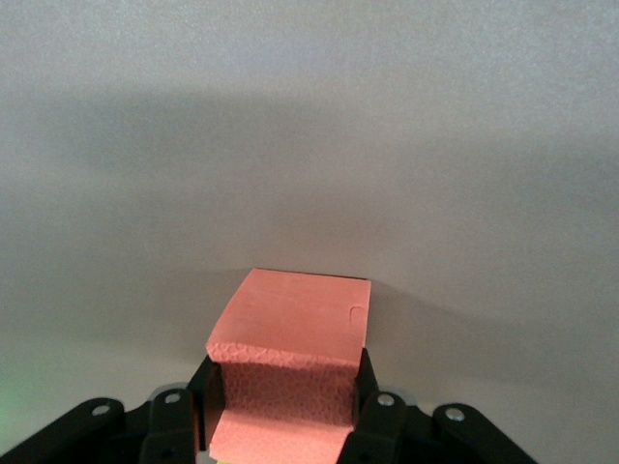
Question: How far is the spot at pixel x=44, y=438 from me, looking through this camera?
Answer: 94 millimeters

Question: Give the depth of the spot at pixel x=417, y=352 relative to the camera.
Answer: 194 millimeters

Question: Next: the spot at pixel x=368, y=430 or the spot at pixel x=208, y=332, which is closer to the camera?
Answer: the spot at pixel x=368, y=430

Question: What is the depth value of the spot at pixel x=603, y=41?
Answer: 131 millimeters

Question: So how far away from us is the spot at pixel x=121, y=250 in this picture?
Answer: 198 millimeters

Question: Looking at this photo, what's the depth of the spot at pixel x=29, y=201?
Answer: 195 millimeters

